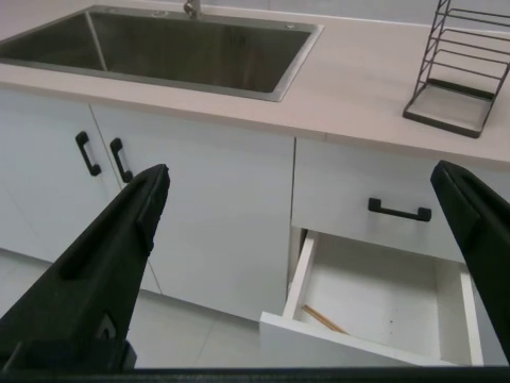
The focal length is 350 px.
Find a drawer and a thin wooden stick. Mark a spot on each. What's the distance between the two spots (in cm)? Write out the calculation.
Drawer: pixel (393, 296), depth ≈ 78.1 cm
Thin wooden stick: pixel (308, 309), depth ≈ 75.0 cm
Difference across the image ≈ 19.5 cm
Depth difference = 78.1 − 75.0 = 3.1 cm
Distance = √(difference across the image² + depth difference²) = √(19.5² + 3.1²) = 19.7 cm
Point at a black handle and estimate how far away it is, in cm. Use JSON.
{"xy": [422, 216], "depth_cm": 57.5}
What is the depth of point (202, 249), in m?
0.822
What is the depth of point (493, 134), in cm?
52.5
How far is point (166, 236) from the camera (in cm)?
82.7
